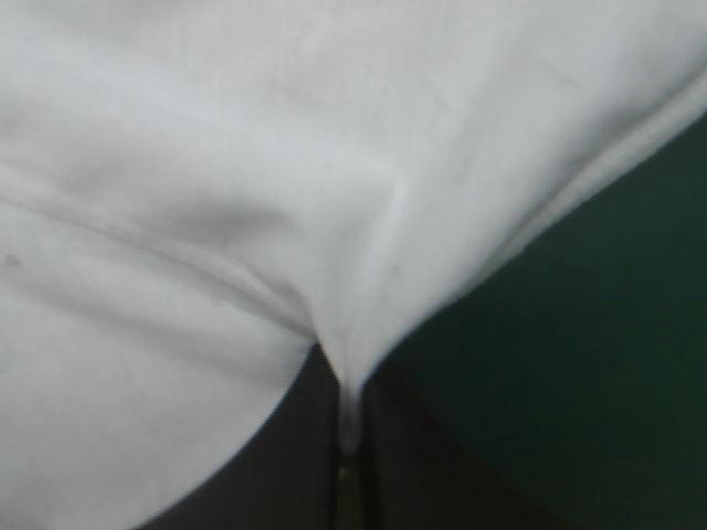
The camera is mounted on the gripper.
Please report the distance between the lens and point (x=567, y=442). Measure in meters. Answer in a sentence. Point (x=567, y=442) has a depth from the camera of 0.119 m.
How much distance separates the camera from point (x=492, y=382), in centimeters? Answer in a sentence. Point (x=492, y=382) is at a depth of 11.7 cm.
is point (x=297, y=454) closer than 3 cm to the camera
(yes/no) No
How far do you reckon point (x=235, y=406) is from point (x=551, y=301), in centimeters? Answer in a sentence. Measured point to point, point (x=235, y=406) and point (x=551, y=301) are 7.1 cm apart.
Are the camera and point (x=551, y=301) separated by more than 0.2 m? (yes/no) No
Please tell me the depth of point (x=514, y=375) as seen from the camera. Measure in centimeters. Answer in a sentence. Looking through the camera, point (x=514, y=375) is about 11.6 cm away.
